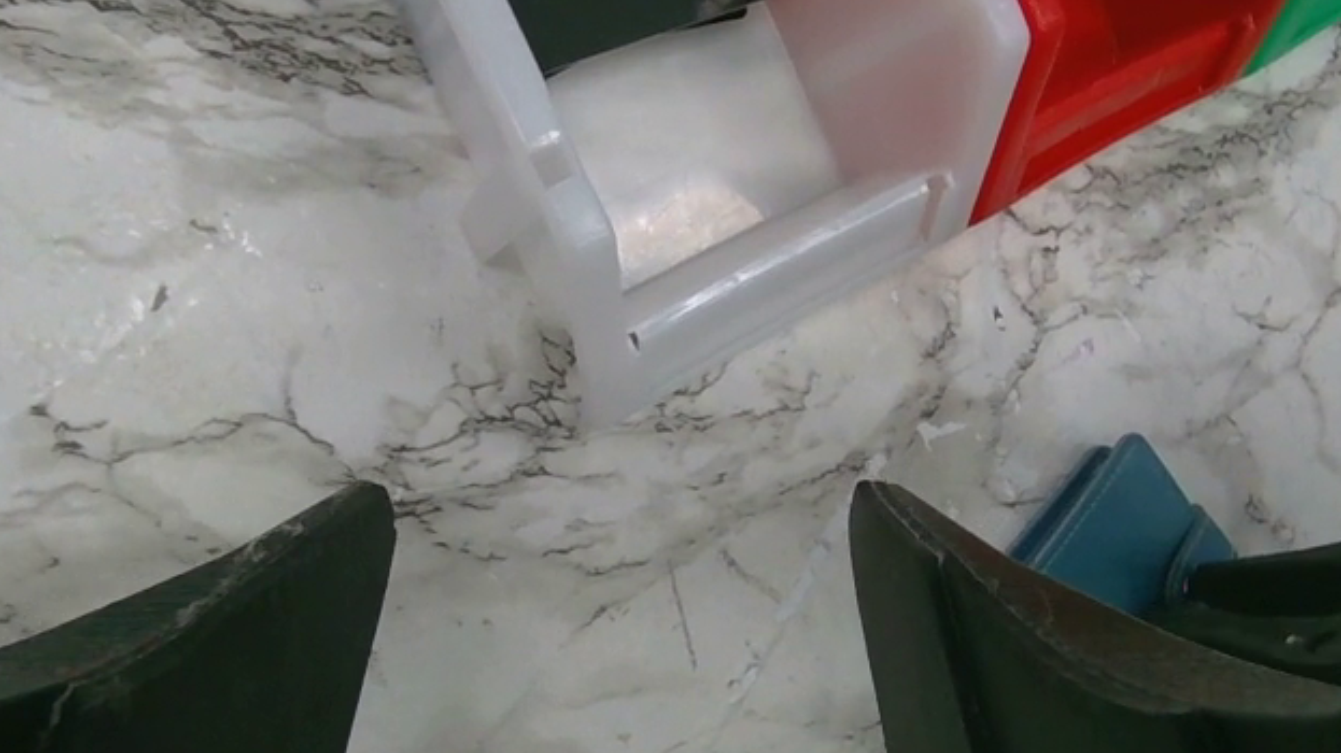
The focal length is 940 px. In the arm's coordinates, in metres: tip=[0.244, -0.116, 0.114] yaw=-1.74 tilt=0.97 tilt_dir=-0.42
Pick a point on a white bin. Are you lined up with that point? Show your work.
White bin: at (745, 160)
Going straight down, the gripper lands at: (504, 476)
Offset right in the picture ~ 0.068 m
Offset up in the picture ~ 0.090 m
Picture right, in the arm's axes = (cos(yaw), sin(yaw)) = (cos(-1.74), sin(-1.74)) = (-0.168, -0.986)
Picture up, in the arm's axes = (-sin(yaw), cos(yaw)) = (0.986, -0.168)
Move = offset right * picture right + offset up * picture up = 0.068 * (-0.168, -0.986) + 0.090 * (0.986, -0.168) = (0.077, -0.082) m
New position = tip + move = (0.244, -0.116) + (0.077, -0.082) = (0.321, -0.198) m
Distance to move = sqrt(0.077**2 + (-0.082)**2) = 0.112 m
Lined up (within 0.02 m)? 0.112 >= 0.02, so no
